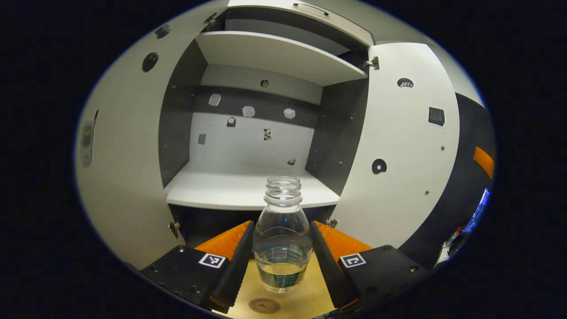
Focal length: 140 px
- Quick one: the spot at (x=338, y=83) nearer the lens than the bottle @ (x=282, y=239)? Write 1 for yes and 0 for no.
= 0
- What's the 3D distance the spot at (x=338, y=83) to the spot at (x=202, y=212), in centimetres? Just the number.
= 72.6
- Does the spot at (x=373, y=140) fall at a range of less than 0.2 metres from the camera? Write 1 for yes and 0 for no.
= 0
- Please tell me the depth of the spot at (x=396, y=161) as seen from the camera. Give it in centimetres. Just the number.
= 21.9
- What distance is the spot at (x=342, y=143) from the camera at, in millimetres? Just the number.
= 391
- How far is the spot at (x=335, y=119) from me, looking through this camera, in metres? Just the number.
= 0.429
